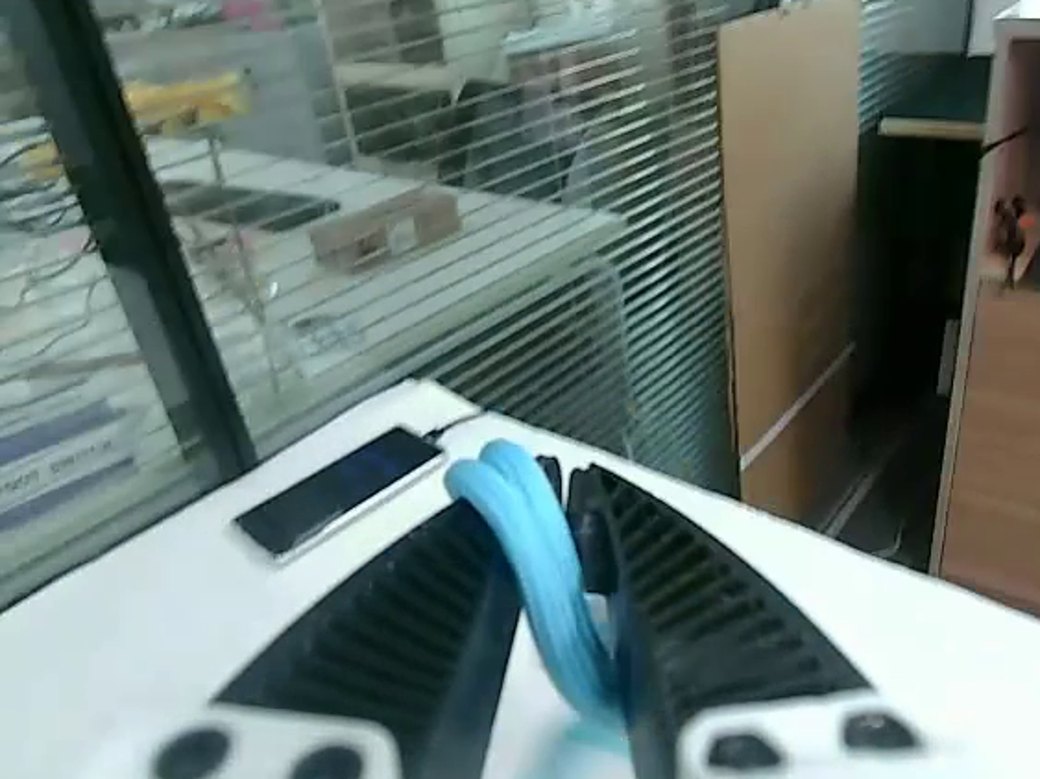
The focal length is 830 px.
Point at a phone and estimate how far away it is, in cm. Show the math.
Location: (344, 490)
Edges: (255, 543), (428, 443)
Span in the image = √((428 - 255)² + (543 - 443)²) = 200 px
Physical span ≈ 14.9 cm
Distance = focal length × physical span / span in the image = 830 × 14.9 / 200 = 61.8 cm
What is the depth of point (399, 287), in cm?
83.4
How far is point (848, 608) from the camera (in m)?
0.531
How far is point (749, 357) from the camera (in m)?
1.274
